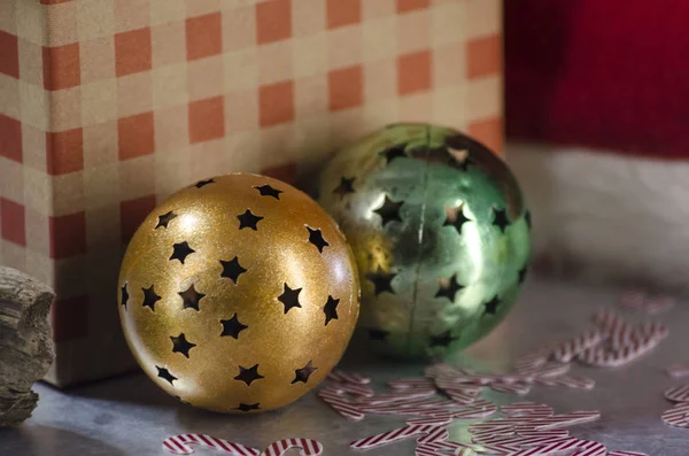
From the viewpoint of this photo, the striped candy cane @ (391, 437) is 50.4 centimetres away.
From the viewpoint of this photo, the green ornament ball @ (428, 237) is 52.9 centimetres away.
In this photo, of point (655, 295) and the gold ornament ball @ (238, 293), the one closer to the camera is the gold ornament ball @ (238, 293).
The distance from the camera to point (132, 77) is 52.8 centimetres.
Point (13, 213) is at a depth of 53.4 centimetres.
